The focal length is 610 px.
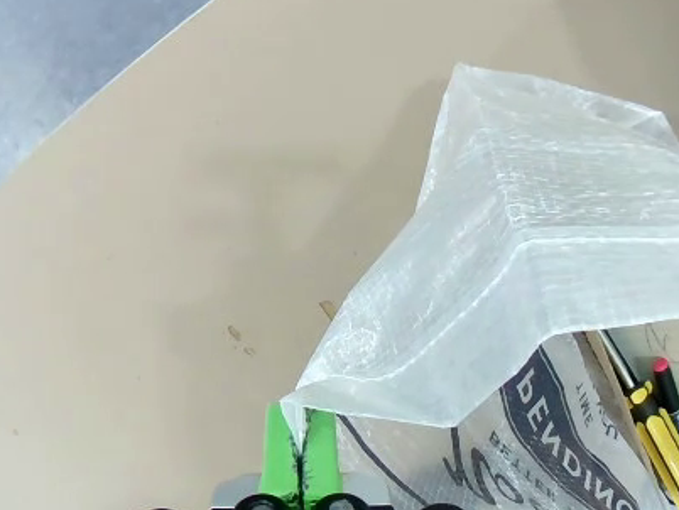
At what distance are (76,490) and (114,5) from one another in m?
1.14

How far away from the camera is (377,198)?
0.34 meters

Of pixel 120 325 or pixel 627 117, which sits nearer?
pixel 627 117

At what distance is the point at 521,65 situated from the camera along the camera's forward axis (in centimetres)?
32.1

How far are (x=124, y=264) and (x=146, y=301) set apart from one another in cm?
2.7

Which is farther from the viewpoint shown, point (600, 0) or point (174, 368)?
point (174, 368)

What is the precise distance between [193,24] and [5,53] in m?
1.21

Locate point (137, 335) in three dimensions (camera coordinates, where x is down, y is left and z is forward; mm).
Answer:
(50, 125, 363)

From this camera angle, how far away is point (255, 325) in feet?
1.16

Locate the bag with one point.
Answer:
(570,249)

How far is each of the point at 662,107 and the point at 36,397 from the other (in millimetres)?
439

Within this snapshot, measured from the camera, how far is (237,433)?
0.36 m

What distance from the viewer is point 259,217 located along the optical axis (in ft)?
1.14

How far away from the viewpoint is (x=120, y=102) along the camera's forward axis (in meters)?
0.35

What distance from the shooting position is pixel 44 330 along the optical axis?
0.37 metres

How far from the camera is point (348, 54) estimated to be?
0.33 metres

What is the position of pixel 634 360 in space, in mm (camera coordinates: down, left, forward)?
(52, -146, 276)
